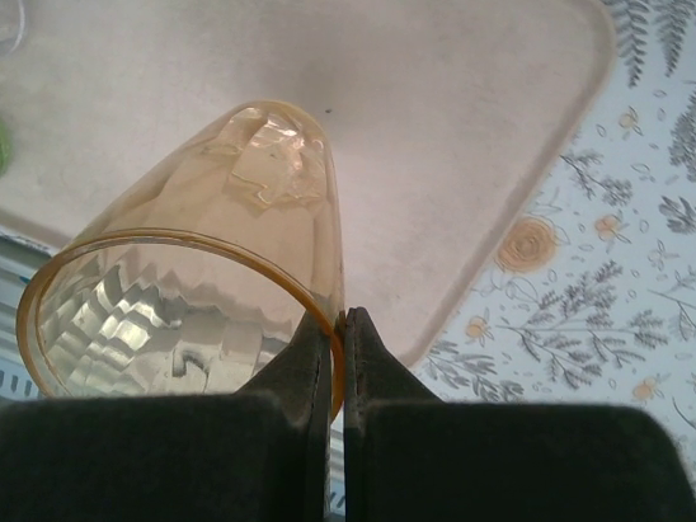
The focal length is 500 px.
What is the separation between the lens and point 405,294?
34.0 cm

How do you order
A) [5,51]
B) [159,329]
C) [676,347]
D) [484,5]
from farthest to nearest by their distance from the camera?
[676,347], [5,51], [484,5], [159,329]

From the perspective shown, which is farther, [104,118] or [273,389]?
[104,118]

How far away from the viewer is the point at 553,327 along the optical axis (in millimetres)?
350

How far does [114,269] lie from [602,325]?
318mm

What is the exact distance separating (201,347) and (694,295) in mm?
326

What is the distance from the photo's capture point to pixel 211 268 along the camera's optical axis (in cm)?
17.9

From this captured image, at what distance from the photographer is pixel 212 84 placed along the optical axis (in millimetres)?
286

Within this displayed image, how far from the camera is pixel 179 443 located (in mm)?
33

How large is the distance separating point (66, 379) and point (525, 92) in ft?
0.855

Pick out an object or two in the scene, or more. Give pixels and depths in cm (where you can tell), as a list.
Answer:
- pale-pink tray (422,102): 28.5 cm
- amber glass (192,292)

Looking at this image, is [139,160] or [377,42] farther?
[139,160]

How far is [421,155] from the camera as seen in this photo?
298mm

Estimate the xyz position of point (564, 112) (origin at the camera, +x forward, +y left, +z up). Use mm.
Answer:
(282, -124, 85)

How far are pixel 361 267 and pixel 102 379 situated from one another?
202 millimetres

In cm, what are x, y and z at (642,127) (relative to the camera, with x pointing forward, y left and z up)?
(28.8, -17.1, 7.8)

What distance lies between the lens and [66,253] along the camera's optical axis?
0.120 metres

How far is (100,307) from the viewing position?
154 millimetres
